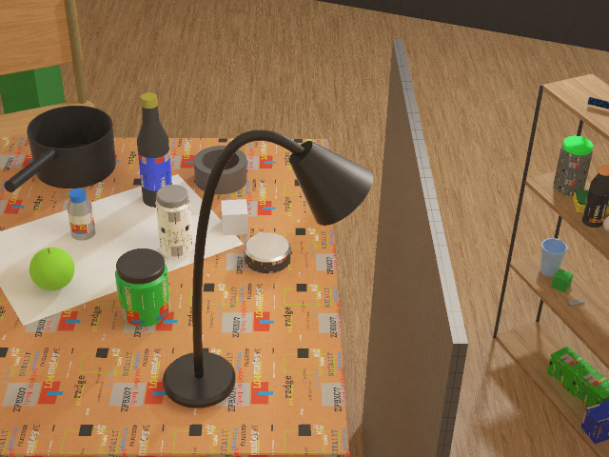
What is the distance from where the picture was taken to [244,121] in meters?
3.964

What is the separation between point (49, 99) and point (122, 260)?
6.858 feet

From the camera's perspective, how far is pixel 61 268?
65.68 inches

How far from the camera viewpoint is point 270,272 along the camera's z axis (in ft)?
5.733

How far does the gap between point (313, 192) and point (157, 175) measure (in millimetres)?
665

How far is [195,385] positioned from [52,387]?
226 millimetres

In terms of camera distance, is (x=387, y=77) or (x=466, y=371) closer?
(x=466, y=371)

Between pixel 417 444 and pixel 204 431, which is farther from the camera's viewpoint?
pixel 417 444

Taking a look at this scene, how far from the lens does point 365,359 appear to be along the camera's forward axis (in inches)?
113.82

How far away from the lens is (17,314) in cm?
165.5

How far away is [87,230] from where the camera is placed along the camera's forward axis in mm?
1812

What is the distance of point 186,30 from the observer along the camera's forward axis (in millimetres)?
4612

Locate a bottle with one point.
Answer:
[152,151]

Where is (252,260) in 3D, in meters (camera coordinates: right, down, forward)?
(-0.093, 0.057, 1.741)

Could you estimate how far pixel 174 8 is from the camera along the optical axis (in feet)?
15.787

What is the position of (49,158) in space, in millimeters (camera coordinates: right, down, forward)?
(-491, -135, 1874)

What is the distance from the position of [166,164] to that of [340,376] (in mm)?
573

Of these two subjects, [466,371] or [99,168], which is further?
[466,371]
